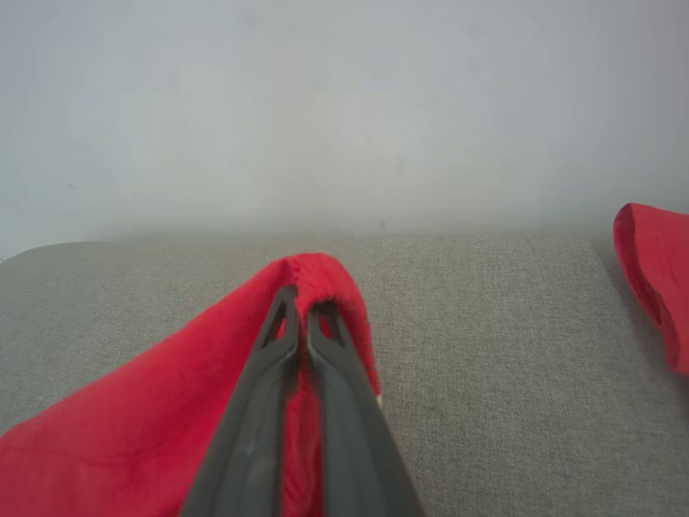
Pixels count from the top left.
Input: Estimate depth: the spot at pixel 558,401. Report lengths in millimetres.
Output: 189
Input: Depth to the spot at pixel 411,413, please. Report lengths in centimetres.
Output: 19.3
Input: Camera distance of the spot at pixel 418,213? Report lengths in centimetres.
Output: 45.1
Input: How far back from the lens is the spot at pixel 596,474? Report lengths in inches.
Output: 6.4
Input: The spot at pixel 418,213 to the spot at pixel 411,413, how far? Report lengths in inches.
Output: 11.8
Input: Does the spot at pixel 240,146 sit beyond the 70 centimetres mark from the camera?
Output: no
